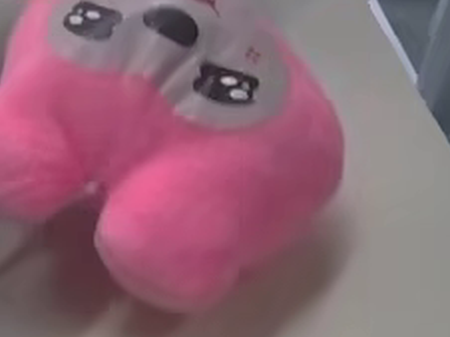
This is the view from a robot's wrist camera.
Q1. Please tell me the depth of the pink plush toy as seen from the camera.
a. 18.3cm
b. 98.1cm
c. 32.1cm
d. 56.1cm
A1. a

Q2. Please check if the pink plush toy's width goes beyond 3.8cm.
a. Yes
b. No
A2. a

